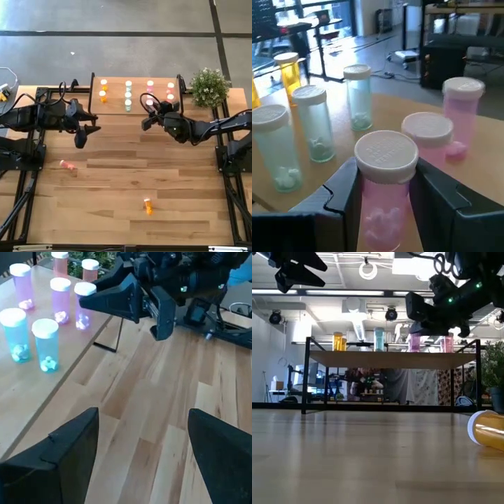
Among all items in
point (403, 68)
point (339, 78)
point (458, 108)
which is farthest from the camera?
point (403, 68)

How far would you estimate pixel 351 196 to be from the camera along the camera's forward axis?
0.07 m

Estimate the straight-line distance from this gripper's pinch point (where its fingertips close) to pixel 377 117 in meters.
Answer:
0.15

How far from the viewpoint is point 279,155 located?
146 millimetres

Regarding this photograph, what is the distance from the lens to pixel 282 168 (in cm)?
15.3

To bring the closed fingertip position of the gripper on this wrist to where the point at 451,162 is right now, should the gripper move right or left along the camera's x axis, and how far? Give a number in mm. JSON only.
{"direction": "right", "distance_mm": 55}

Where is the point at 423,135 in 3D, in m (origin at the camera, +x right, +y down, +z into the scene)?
(0.022, 0.005, 0.111)

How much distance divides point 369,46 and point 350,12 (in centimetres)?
92.1

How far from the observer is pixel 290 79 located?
269 millimetres

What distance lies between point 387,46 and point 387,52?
39.3cm

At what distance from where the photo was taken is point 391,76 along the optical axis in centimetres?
299.8

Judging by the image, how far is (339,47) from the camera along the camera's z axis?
4244 mm

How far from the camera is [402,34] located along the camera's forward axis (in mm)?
3580

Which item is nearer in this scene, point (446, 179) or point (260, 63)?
point (446, 179)

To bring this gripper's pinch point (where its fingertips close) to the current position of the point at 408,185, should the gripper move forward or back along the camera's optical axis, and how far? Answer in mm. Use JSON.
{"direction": "back", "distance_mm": 18}

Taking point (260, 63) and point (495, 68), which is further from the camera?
point (260, 63)

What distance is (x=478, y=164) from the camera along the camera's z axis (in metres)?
0.19

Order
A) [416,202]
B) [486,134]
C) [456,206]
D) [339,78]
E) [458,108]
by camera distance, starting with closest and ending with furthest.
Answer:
[456,206], [416,202], [458,108], [486,134], [339,78]

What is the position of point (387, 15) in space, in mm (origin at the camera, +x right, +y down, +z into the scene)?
(202, -2447, 5006)

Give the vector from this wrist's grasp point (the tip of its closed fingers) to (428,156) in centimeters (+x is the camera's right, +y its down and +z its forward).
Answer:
(2.1, -0.3, 0.5)

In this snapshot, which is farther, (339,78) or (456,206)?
(339,78)

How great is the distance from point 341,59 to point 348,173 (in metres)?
3.80

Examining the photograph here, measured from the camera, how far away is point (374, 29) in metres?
5.04

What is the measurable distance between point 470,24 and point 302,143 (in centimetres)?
379.8

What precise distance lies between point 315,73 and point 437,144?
3.29m

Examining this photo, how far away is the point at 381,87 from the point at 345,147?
256.0cm

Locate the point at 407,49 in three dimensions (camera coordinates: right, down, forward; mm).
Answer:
(443, -1171, 3526)
